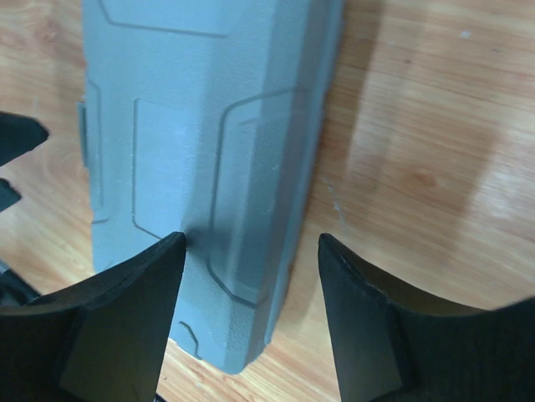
How far are the pincers' tips from the grey plastic tool case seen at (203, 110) in cm?
=> 6.1 centimeters
